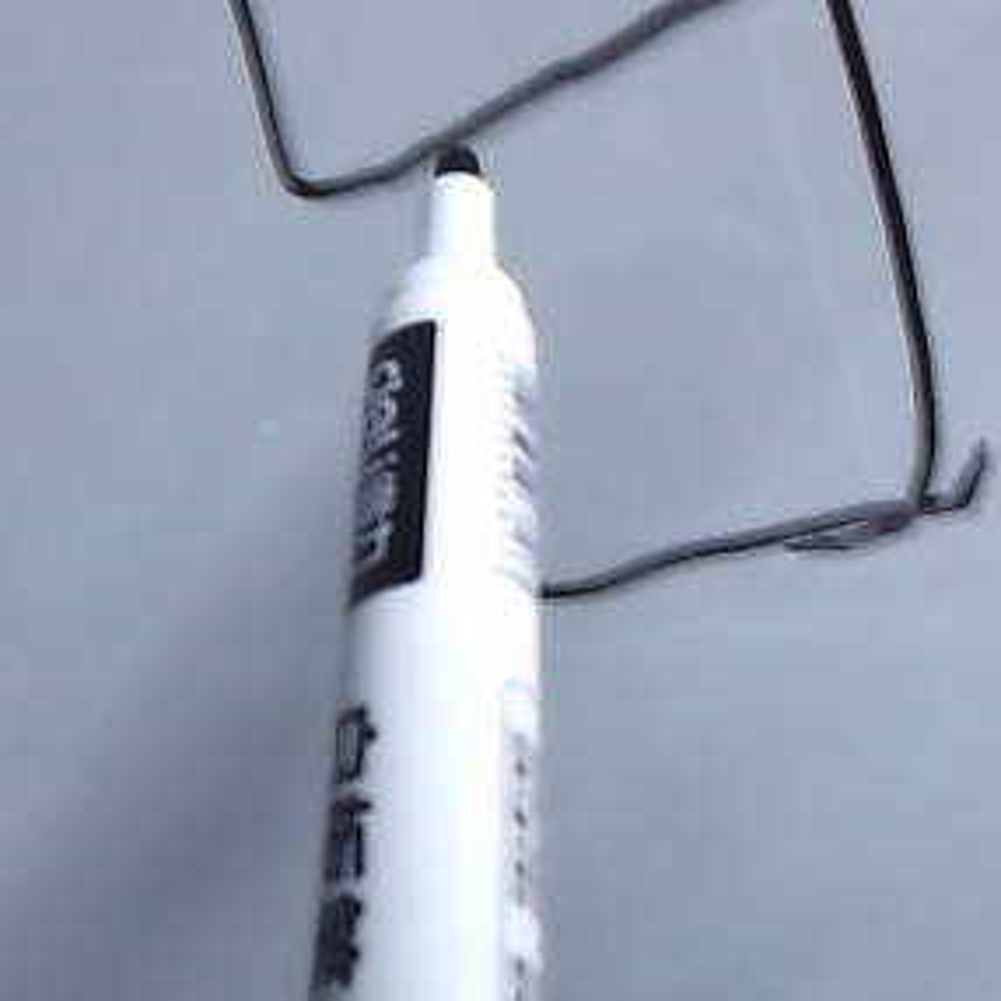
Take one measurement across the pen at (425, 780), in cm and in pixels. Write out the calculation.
Real span ≈ 1.4 cm
Opposite edges: (334, 772), (532, 791)
Span in the image = √((532 - 334)² + (791 - 772)²) = 199 px
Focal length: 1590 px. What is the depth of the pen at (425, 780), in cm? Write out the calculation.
Depth = focal length × real span / span in the image = 1590 × 1.4 / 199 = 11.2 cm
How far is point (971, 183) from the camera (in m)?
0.194
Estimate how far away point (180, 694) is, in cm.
27.8
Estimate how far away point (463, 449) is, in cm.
12.6
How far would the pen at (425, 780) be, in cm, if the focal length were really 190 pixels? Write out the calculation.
Depth = focal length × real span / span in the image = 190 × 1.4 / 199 = 1.3 cm
